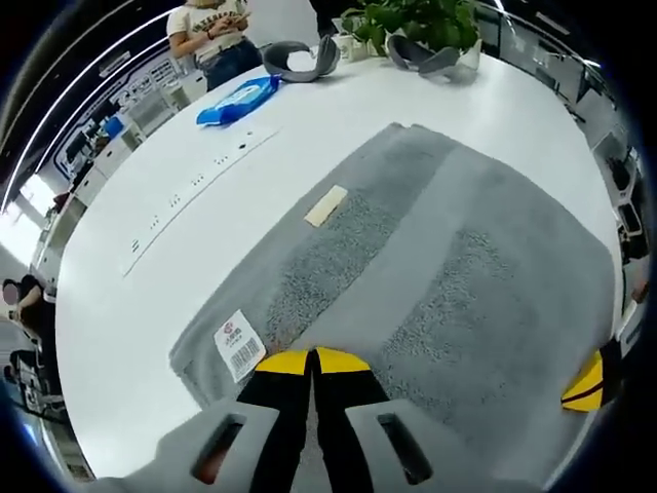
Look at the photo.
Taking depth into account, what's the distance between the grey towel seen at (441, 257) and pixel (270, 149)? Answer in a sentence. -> In the real scene, the grey towel seen at (441, 257) and pixel (270, 149) are separated by 220 mm, point to point.
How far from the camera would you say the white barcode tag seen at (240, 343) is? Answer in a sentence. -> The depth of the white barcode tag seen at (240, 343) is 133 mm.
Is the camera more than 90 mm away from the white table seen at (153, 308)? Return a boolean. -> True
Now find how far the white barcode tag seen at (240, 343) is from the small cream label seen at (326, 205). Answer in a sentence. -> The 3D distance between the small cream label seen at (326, 205) and the white barcode tag seen at (240, 343) comes to 126 mm.
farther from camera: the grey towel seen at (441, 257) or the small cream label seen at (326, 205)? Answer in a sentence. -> Of the grey towel seen at (441, 257) and the small cream label seen at (326, 205), the one farther from the camera is the small cream label.
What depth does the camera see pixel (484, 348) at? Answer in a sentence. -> From the viewpoint of this photo, pixel (484, 348) is 99 mm away.
